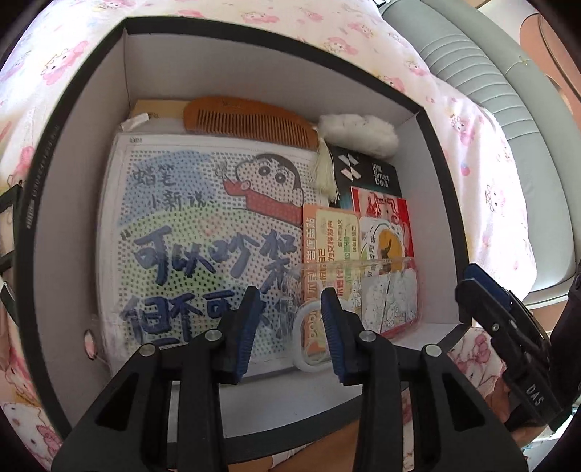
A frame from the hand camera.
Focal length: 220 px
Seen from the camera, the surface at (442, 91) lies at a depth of 362 millimetres.
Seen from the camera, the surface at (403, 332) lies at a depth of 183 millimetres.
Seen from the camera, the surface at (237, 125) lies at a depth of 160 millimetres.
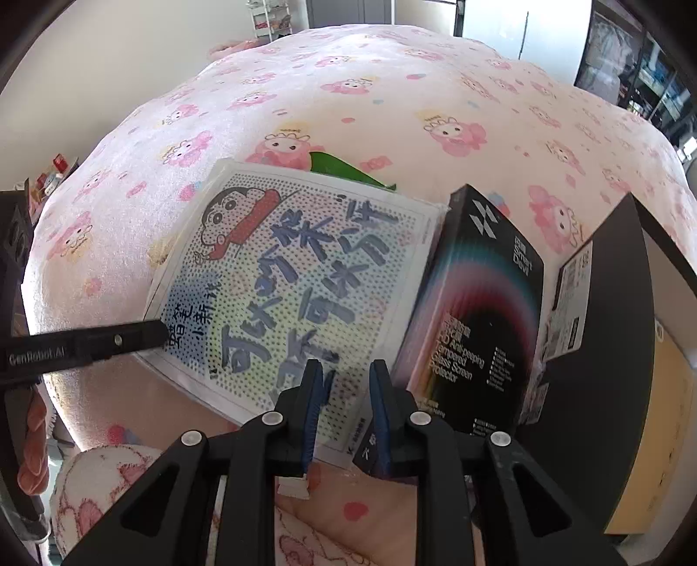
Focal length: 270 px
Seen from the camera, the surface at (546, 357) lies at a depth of 146 millimetres.
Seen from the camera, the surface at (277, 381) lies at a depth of 143 millimetres.
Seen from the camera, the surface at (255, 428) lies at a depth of 73 millimetres.
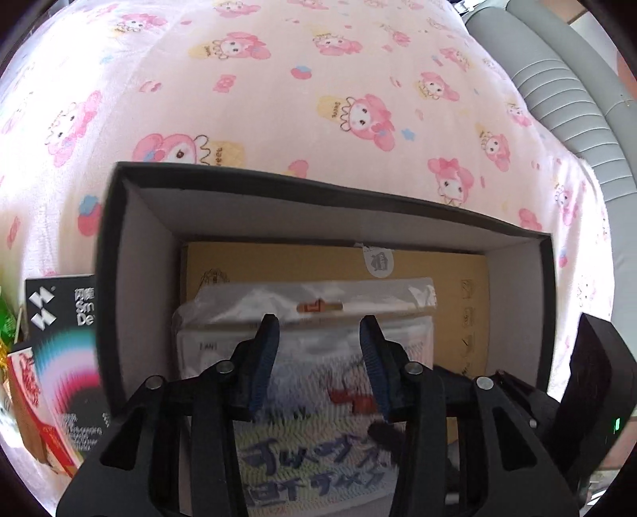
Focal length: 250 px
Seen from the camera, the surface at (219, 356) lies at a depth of 118 millimetres.
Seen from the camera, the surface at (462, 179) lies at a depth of 265 millimetres.
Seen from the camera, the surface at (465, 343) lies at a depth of 196 millimetres.
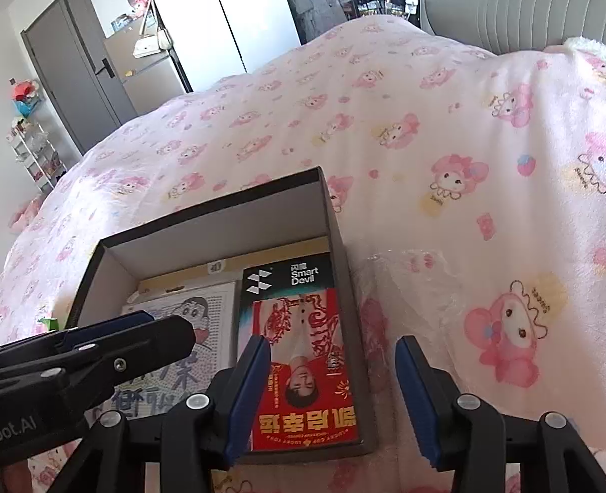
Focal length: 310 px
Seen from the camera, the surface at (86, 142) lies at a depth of 2399 millimetres.
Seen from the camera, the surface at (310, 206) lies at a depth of 317 millimetres.
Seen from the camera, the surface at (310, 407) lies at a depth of 207 millimetres.
